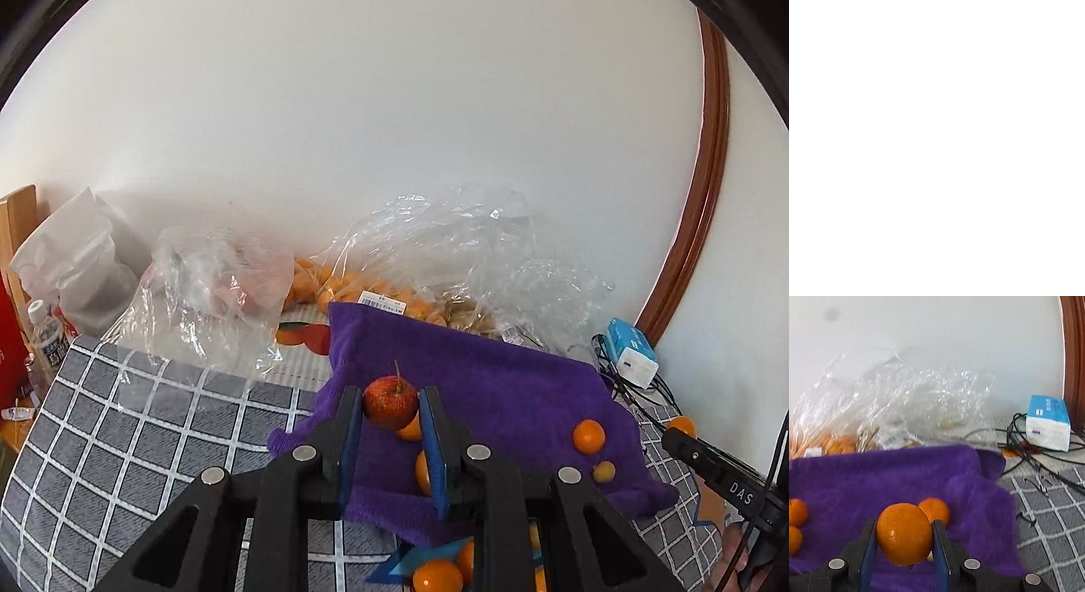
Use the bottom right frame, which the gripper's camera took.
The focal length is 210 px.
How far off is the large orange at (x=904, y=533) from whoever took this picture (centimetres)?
9.5

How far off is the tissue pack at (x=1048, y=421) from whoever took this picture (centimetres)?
32.8

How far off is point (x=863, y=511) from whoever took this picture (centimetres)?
25.5

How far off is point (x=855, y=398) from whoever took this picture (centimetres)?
39.0

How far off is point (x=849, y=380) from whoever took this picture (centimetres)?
39.4

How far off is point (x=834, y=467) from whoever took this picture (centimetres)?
32.4

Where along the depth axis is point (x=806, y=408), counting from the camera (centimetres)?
37.2

